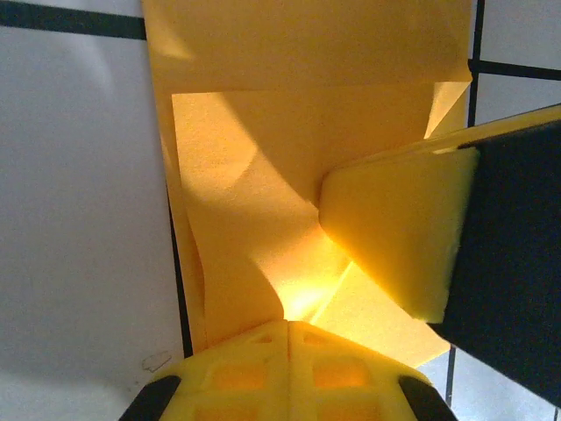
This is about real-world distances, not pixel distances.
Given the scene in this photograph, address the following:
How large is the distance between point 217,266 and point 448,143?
0.185 feet

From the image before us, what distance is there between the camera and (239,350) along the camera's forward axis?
74 millimetres

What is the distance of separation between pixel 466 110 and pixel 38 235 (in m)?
0.125

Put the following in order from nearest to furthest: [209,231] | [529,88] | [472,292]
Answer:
[472,292] < [209,231] < [529,88]

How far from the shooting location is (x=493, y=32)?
0.114 m

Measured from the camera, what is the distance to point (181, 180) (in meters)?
0.074

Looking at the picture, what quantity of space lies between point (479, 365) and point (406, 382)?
11.0 cm

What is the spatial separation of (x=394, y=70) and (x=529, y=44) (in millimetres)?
69

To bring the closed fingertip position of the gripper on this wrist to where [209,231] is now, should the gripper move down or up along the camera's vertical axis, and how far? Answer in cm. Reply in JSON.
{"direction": "up", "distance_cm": 3.0}

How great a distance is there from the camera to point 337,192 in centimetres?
8.3

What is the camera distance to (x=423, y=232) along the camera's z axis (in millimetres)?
62

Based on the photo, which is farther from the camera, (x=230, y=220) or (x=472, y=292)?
(x=230, y=220)

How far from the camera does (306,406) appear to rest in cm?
5.6

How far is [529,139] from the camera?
0.052 metres

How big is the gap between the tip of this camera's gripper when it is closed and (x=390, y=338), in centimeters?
4.3

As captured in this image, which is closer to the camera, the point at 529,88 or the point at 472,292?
the point at 472,292

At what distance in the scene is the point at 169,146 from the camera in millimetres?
71

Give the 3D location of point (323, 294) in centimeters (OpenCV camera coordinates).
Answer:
(1.2, 2.3, 9.8)

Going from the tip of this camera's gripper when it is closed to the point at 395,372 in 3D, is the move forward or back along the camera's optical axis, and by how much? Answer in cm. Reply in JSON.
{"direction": "back", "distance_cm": 2.8}

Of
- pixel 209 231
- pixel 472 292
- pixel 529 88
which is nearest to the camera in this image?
pixel 472 292

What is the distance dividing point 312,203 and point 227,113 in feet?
0.103

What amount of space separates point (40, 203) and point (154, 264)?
0.024 m

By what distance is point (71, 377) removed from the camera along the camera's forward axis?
7.0 cm

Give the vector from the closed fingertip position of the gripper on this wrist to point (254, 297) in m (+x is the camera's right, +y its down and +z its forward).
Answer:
(-0.008, -0.013, -0.006)

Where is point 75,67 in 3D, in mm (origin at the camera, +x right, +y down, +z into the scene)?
(-37, -26, 62)

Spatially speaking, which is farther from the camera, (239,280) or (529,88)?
(529,88)

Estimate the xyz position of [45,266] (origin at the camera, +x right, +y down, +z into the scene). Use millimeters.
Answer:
(-44, 10, 65)
